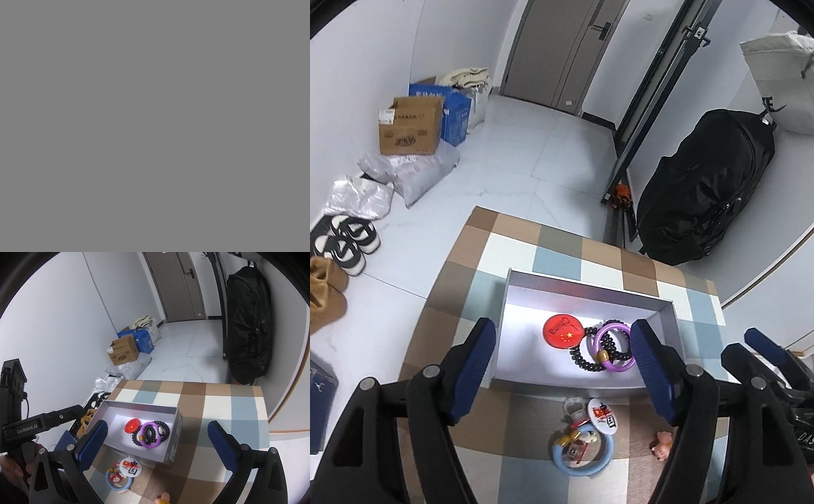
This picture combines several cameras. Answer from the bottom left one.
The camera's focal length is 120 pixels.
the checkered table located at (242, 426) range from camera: 182 millimetres
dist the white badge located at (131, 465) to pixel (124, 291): 1831 millimetres
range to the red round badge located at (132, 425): 254 millimetres
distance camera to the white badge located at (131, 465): 184 millimetres
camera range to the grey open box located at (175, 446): 190 millimetres
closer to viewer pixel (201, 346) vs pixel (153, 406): Pixel (153, 406)
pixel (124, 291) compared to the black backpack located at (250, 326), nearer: The black backpack located at (250, 326)
